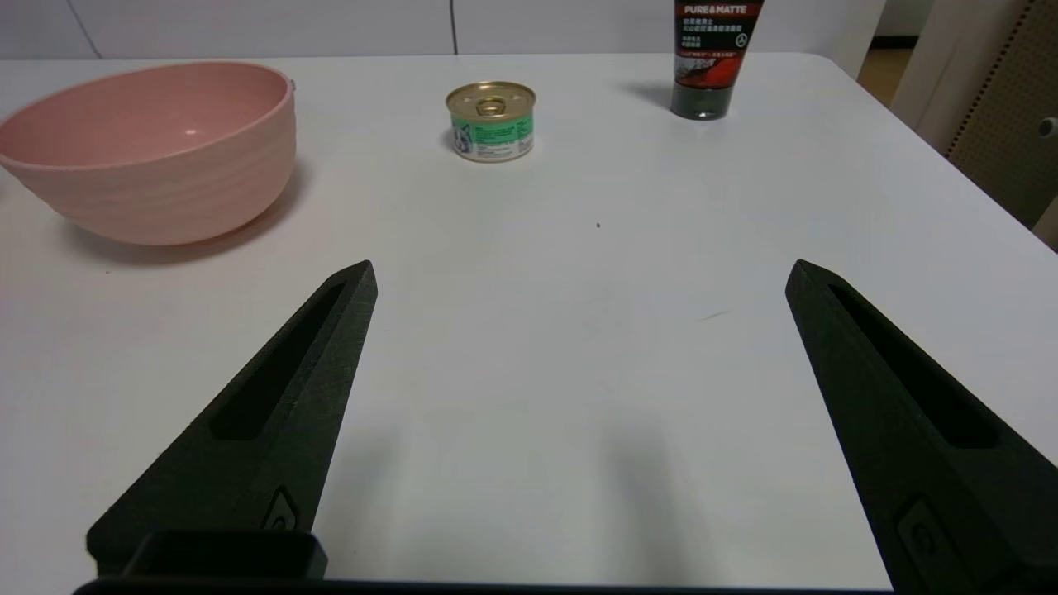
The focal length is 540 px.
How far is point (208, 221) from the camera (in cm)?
30.0
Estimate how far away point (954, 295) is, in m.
0.28
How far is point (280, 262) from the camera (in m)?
0.31
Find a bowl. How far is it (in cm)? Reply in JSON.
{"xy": [89, 147], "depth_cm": 33.1}
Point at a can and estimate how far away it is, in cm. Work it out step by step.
Pixel: (490, 104)
Edge pixels: (451, 121), (533, 121)
Apparent span = 533 - 451 = 82 px
Actual span ≈ 5.9 cm
Distance from the camera = focal length · actual span / apparent span = 540 · 5.9 / 82 = 38.9 cm
